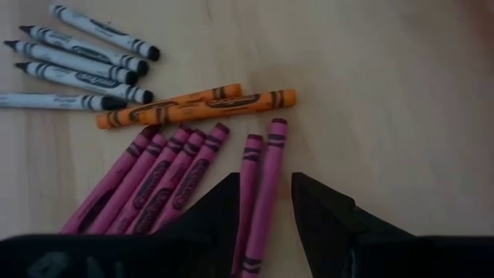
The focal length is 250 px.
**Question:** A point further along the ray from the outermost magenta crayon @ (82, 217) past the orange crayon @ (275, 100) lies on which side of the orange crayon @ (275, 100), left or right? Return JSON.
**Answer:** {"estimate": "right"}

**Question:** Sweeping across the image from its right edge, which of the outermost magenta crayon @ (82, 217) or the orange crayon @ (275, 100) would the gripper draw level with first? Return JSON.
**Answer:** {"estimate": "the orange crayon"}

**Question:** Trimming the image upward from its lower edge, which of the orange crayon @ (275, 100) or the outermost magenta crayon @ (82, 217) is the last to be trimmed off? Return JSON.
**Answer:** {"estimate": "the orange crayon"}

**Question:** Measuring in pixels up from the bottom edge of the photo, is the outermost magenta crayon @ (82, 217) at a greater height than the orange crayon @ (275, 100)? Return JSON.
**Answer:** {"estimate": "no"}

